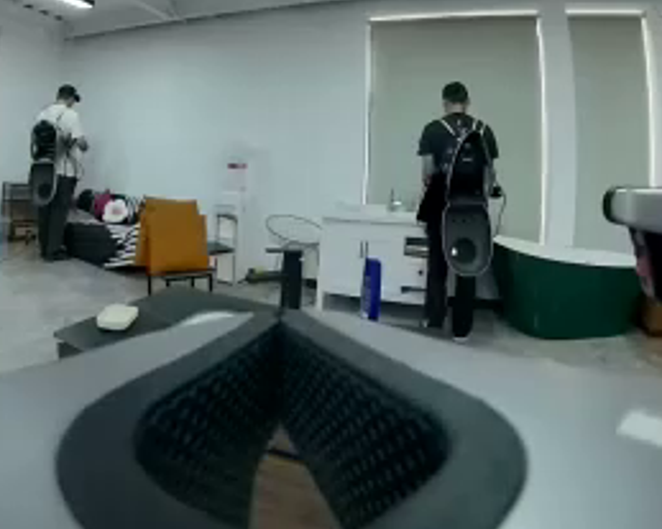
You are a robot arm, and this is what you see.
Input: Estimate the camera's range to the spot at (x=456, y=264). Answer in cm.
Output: The depth is 258.3 cm.
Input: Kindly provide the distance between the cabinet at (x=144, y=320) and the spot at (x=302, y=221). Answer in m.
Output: approx 2.891 m
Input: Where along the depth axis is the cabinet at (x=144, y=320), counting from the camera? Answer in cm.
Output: Its depth is about 94.8 cm.
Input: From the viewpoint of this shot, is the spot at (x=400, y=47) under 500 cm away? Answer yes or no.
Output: yes
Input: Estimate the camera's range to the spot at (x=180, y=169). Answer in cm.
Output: Looks like 397.5 cm.
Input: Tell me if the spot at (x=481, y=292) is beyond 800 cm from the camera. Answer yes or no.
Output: no
